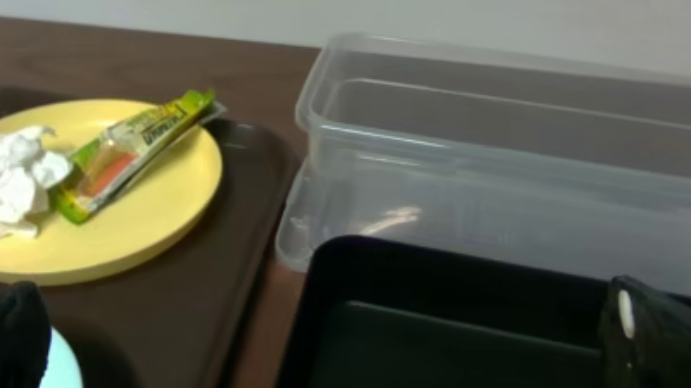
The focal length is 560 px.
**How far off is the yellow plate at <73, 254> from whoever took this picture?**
The distance from the camera to the yellow plate at <73, 254> is 31.9 centimeters.

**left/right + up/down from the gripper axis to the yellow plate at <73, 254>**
To center the yellow plate at <73, 254> on the tool axis, the gripper moves 13.8 centimeters to the left and 12.9 centimeters down.

